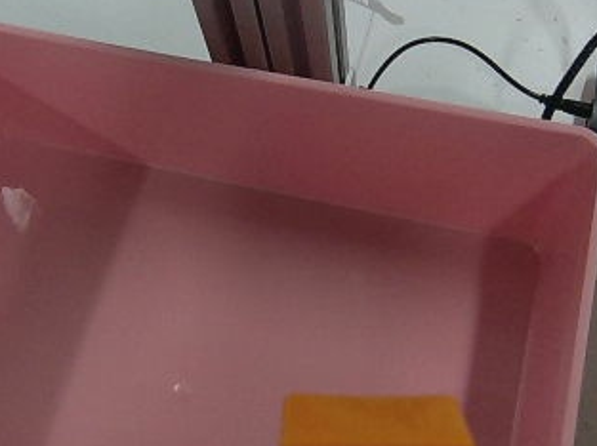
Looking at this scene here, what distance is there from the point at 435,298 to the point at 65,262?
186 millimetres

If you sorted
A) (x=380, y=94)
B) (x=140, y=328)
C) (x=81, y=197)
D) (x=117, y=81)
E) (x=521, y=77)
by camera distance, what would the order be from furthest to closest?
(x=521, y=77) → (x=81, y=197) → (x=140, y=328) → (x=117, y=81) → (x=380, y=94)

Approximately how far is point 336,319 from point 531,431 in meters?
0.11

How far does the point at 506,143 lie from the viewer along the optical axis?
0.36m

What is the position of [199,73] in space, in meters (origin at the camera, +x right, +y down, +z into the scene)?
(-0.042, -0.064, 0.371)

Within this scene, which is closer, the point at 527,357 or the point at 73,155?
the point at 527,357

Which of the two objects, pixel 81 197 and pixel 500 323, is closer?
pixel 500 323

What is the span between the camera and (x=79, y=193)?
1.518 ft

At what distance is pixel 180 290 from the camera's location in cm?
43.6

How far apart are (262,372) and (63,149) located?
16.5 centimetres

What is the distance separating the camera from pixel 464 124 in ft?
1.16

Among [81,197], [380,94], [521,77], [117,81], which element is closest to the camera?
[380,94]

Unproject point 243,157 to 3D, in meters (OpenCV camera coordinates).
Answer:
(-0.027, -0.032, 0.427)

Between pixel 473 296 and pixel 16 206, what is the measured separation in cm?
23.9

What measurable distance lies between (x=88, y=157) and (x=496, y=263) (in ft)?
0.72

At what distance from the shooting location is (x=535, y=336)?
15.74 inches

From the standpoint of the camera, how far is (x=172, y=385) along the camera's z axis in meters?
0.42

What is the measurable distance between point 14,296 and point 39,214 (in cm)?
4.5

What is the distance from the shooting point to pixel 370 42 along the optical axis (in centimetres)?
61.3

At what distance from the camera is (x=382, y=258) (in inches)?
17.01

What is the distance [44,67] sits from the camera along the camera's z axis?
1.330 feet

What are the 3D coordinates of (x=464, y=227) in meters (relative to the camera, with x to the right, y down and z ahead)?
(0.081, 0.002, 0.432)

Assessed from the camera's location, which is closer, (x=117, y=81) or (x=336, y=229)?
(x=117, y=81)
